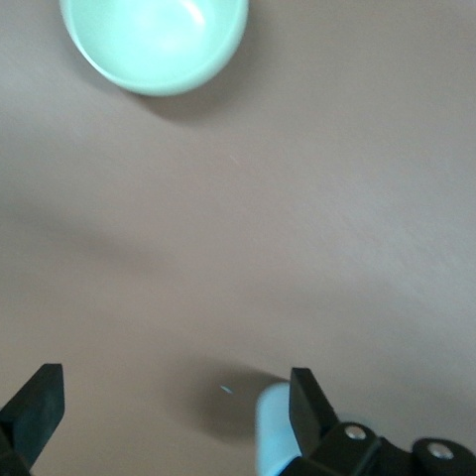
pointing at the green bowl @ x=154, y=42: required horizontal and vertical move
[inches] left: 1.2 inches; up: 8.6 inches
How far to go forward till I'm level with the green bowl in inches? approx. 7.1 inches
